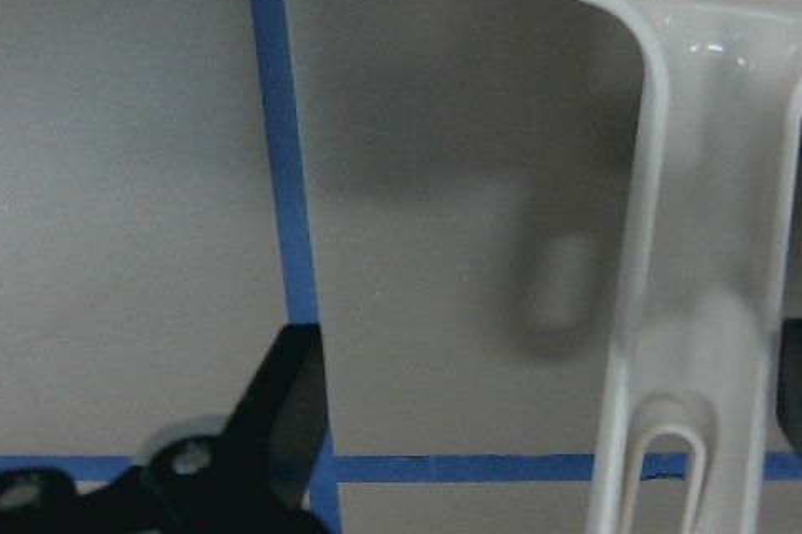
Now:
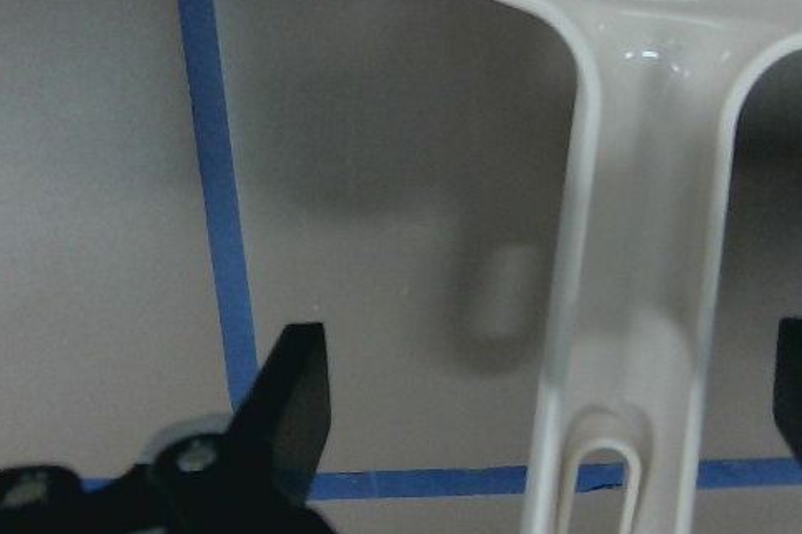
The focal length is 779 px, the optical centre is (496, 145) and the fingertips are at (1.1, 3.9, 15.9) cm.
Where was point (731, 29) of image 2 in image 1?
[797, 22]
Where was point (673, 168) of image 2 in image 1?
[739, 159]
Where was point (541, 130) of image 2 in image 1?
[603, 124]
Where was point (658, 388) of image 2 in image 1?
[723, 376]
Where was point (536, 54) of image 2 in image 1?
[598, 49]
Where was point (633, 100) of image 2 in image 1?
[699, 93]
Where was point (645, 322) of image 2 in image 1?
[710, 311]
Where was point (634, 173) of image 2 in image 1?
[702, 164]
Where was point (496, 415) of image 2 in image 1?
[555, 402]
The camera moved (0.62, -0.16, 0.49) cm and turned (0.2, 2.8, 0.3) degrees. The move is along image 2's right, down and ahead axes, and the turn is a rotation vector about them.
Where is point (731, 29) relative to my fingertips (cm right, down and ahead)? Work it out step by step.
Match in image 1: (797, 22)
Lens distortion: small
Corrected for the turn = (797, 22) rotated by (-0.2, -2.8, -0.3) degrees = (753, 25)
Parallax in x = 753 - 731 = 22 px
Pixels from centre = 753 - 496 = 257 px
Depth = (focal length * move right - pixels from centre * move ahead) / parallax = (779 * 0.62 - 257 * 0.49) / 22 = (482.98 - 125.93) / 22 = 357.05 / 22 = 16.2 cm
Right of the camera = (x - centre x) * depth / focal length = (731 - 496) * 16.2 / 779 = 4.9 cm
Down from the camera = (y - centre y) * depth / focal length = (29 - 145) * 16.2 / 779 = -2.4 cm
Offset = (right, down, depth) - fingertips = (4.9, -2.4, 16.2) - (1.1, 3.9, 15.9) = (3.8, -6.3, 0.3) cm
Between the fingers? no
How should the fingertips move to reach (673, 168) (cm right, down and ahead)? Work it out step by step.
Match in image 1: (739, 159)
Lens distortion: small
Corrected for the turn = (739, 159) rotated by (-0.2, -2.8, -0.3) degrees = (698, 160)
Parallax in x = 698 - 673 = 25 px
Pixels from centre = 698 - 496 = 202 px
Depth = (focal length * move right - pixels from centre * move ahead) / parallax = (779 * 0.62 - 202 * 0.49) / 25 = (482.98 - 98.98) / 25 = 384 / 25 = 15.4 cm
Right of the camera = (x - centre x) * depth / focal length = (673 - 496) * 15.4 / 779 = 3.5 cm
Down from the camera = (y - centre y) * depth / focal length = (168 - 145) * 15.4 / 779 = 0.5 cm
Offset = (right, down, depth) - fingertips = (3.5, 0.5, 15.4) - (1.1, 3.9, 15.9) = (2.4, -3.4, -0.5) cm
Between the fingers? no
